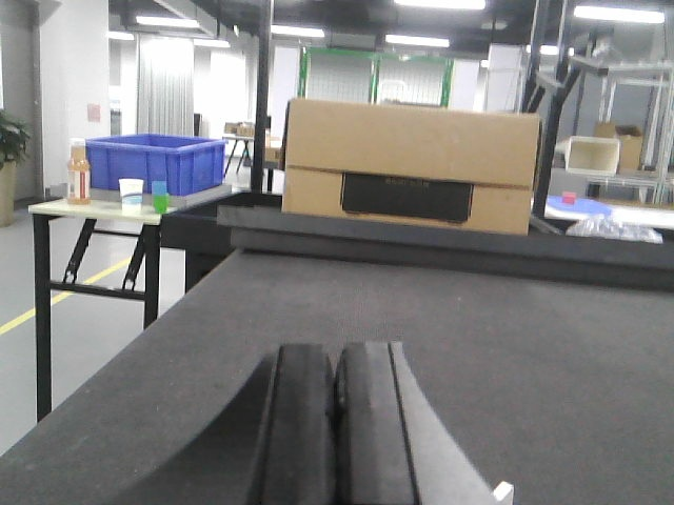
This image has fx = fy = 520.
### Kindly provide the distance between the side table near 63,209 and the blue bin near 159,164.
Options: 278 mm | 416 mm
278 mm

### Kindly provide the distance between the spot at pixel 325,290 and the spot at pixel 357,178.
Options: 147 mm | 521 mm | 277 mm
277 mm

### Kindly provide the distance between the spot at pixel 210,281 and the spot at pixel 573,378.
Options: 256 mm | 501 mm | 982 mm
501 mm

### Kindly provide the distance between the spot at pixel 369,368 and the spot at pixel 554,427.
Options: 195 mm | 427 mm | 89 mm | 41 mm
427 mm

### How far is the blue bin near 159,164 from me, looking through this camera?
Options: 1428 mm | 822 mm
1428 mm

